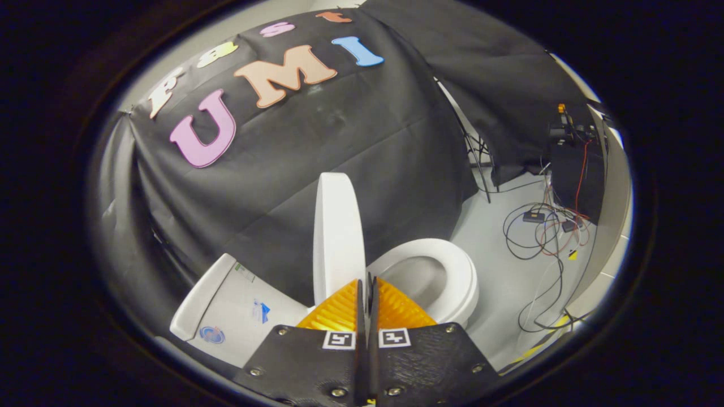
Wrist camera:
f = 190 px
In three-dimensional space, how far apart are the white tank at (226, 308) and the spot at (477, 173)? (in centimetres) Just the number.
147.6
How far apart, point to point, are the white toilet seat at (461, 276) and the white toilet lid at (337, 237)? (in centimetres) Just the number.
29.7
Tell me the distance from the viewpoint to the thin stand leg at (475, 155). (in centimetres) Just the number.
96.5
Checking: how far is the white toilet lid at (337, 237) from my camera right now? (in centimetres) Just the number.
14.5
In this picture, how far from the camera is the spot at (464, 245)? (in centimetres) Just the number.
86.4
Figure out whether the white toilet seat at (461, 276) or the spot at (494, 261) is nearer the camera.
white toilet seat at (461, 276)
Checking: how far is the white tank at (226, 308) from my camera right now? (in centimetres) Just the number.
22.3
